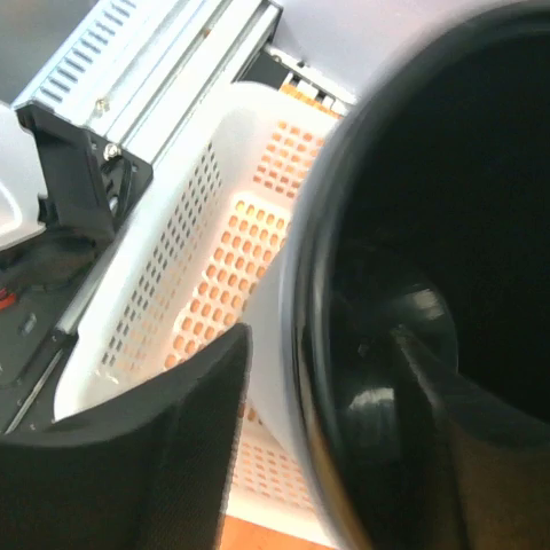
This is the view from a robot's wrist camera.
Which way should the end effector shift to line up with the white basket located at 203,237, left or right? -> left
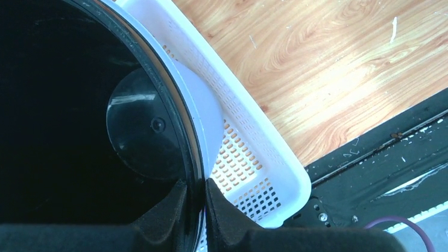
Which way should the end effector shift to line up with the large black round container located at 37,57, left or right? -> left
